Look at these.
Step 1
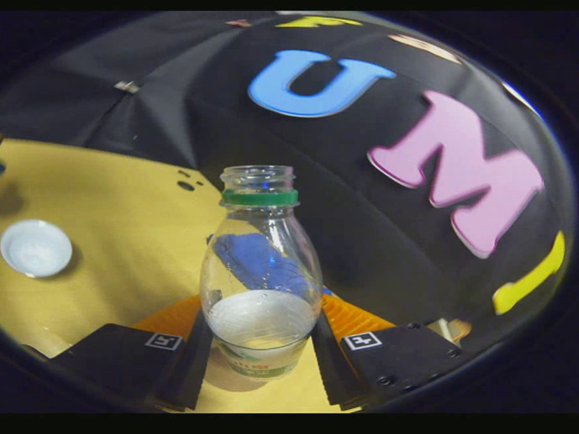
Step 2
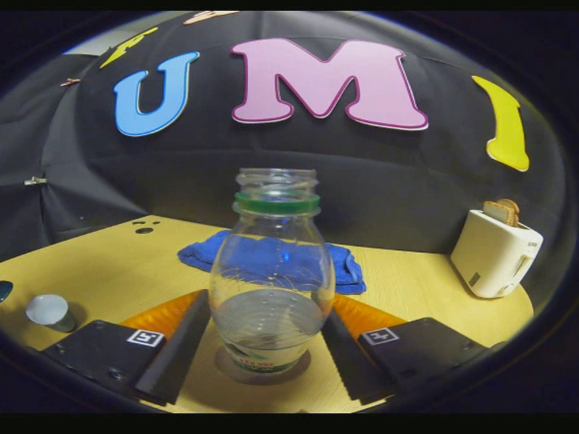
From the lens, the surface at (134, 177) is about 43 centimetres away.
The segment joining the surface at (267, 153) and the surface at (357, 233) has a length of 29 centimetres.
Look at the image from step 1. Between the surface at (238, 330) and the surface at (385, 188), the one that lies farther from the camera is the surface at (385, 188).
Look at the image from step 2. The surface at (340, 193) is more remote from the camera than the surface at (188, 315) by 32 centimetres.
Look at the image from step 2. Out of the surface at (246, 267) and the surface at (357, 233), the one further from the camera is the surface at (357, 233).
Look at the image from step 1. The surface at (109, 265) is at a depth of 15 centimetres.
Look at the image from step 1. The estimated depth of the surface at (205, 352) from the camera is 7 centimetres.
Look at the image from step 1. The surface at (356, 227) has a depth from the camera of 42 centimetres.
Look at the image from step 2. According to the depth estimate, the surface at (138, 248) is 34 centimetres from the camera.
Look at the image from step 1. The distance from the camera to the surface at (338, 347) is 7 centimetres.
